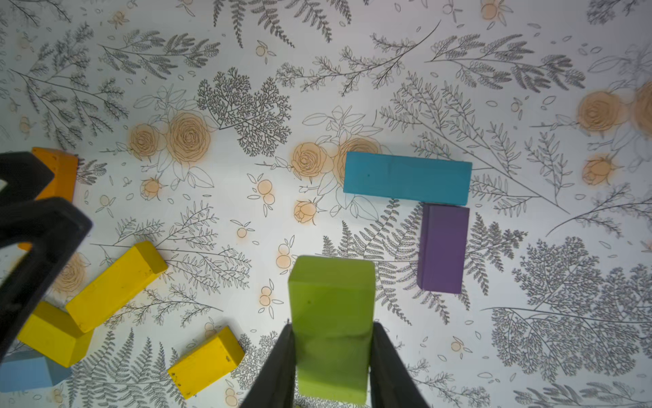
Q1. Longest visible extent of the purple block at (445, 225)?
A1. Approx. 0.059 m.

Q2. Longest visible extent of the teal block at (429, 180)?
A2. Approx. 0.089 m.

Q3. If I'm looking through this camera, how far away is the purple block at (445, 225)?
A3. Approx. 0.165 m.

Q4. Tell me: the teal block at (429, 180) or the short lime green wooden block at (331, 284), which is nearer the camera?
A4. The short lime green wooden block.

